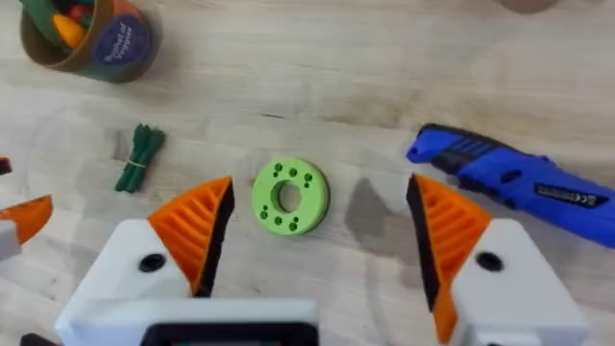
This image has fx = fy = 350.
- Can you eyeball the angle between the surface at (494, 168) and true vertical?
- 83 deg
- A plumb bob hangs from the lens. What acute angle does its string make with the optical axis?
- 21 deg
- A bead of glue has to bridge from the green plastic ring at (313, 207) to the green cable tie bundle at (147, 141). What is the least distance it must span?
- 16.2 cm
